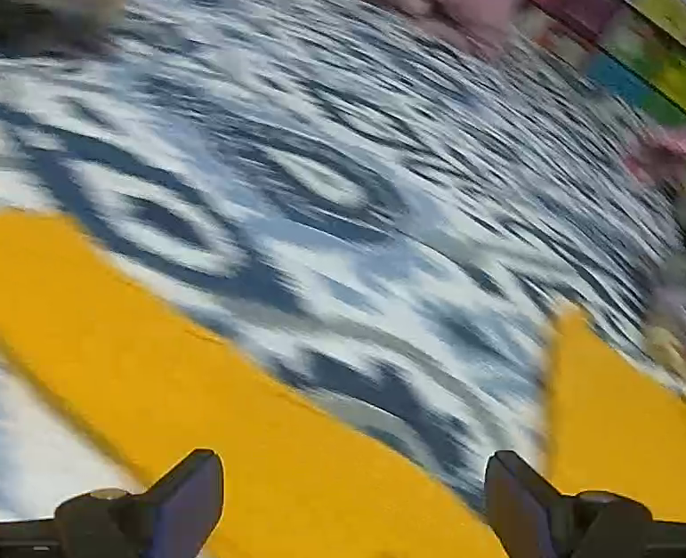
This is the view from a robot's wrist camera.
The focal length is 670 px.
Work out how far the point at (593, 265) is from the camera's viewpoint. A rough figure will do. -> 588 millimetres.
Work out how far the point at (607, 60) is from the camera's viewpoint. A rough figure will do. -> 1650 millimetres.
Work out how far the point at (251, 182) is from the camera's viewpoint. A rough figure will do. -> 387 millimetres.
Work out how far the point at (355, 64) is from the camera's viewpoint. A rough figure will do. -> 763 millimetres.
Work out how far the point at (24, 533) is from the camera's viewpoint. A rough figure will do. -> 83 millimetres.
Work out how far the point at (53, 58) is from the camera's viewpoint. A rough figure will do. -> 398 millimetres.
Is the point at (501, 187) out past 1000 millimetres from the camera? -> No.
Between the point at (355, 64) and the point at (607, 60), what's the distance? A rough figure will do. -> 1185 millimetres.
